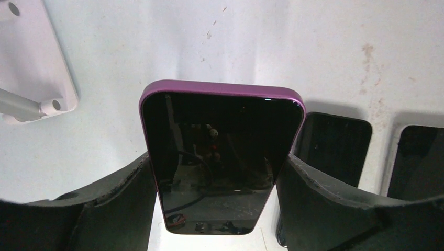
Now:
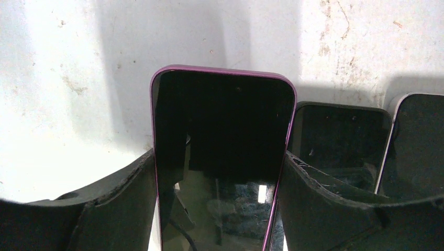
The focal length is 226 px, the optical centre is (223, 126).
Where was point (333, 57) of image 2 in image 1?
[368, 96]
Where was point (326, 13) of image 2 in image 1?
[366, 68]
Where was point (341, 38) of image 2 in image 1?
[374, 85]
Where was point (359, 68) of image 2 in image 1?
[385, 105]
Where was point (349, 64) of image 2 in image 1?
[378, 101]
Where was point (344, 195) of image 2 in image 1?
on the gripper
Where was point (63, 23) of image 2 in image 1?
[203, 58]
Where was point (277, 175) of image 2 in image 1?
moved
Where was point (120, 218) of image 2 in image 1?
on the gripper
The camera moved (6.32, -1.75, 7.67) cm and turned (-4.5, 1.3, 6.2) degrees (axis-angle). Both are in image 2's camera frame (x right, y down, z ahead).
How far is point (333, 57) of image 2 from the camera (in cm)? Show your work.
Same point in image 1: (368, 96)
Lens distortion: small
With the camera's turn undone = (368, 96) rotated by (4.5, -1.3, -6.2) degrees = (358, 63)
Parallax in x = 358 − 333 = 25 px
Pixels from centre = 358 − 223 = 135 px
Depth = (focal length × move right − pixels from centre × move ahead) ÷ parallax = (226 × 6.32 − 135 × 7.67) ÷ 25 = (1428.32 − 1035.45) ÷ 25 = 392.87 ÷ 25 = 15.7 cm
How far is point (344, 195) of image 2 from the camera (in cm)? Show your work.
Same point in image 1: it moves with the camera, so can't triangulate
Depth ≈ 7.3 cm
